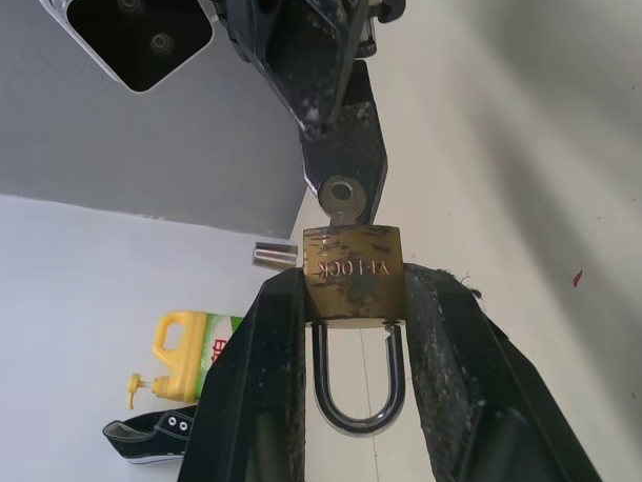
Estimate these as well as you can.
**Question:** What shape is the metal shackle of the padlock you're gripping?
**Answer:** The shackle is U-shaped.

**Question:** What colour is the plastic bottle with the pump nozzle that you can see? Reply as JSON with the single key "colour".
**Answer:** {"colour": "yellow"}

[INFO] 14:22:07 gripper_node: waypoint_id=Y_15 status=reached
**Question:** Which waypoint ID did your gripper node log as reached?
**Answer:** The logged waypoint ID is Y_15.

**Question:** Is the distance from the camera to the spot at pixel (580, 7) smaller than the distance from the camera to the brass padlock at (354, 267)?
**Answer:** no

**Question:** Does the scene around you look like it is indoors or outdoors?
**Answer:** It looks like an indoor scene, with plain pale and grey surfaces around me.

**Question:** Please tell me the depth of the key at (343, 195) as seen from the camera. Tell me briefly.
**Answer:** Roughly 11.5cm from the viewpoint.

